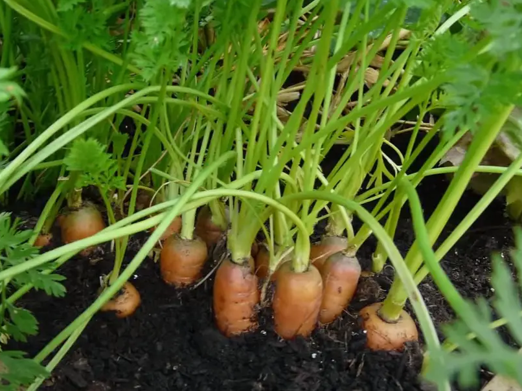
object width the green stem at (447, 204): 9mm
gripper opening for the carrot at (235, 298): 31mm
the cluster of carrots maximum length: 244mm
distance the green stem at (447, 204) to the cluster of carrots at (249, 279): 143mm
